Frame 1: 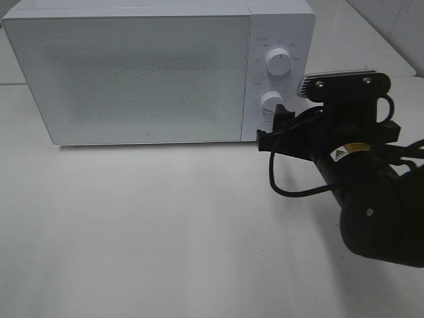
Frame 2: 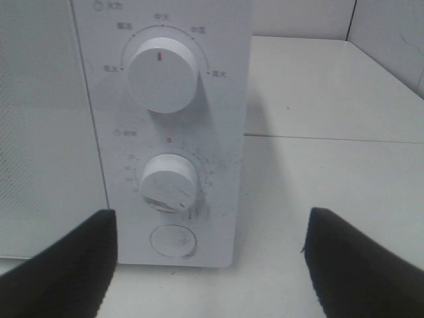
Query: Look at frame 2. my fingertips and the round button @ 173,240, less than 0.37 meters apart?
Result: yep
